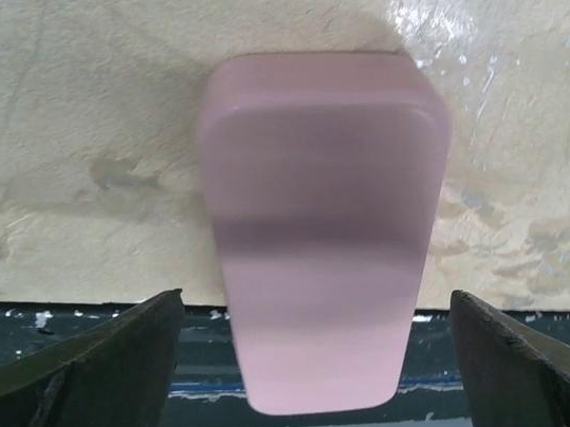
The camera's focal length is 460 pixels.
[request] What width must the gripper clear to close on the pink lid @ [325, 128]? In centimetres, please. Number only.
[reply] 6.6
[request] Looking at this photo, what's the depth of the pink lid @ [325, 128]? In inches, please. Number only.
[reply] 4.5
